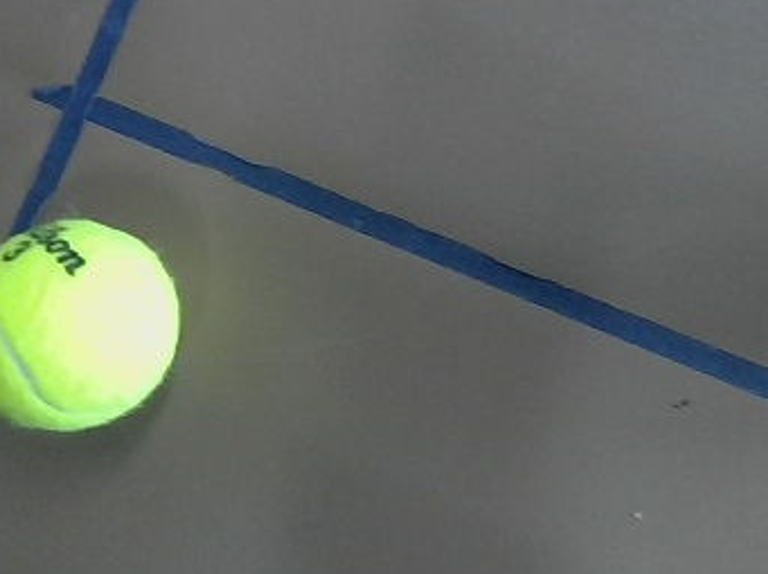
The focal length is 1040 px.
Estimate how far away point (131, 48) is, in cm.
38.8
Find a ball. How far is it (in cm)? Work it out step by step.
Location: (66, 320)
Edges: (34, 227), (100, 424)
Size in the image = √((100 - 34)² + (424 - 227)²) = 208 px
True size ≈ 6.6 cm
Depth = focal length × true size / size in the image = 1040 × 6.6 / 208 = 33.0 cm
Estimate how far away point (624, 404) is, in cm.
36.5
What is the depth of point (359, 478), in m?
0.368
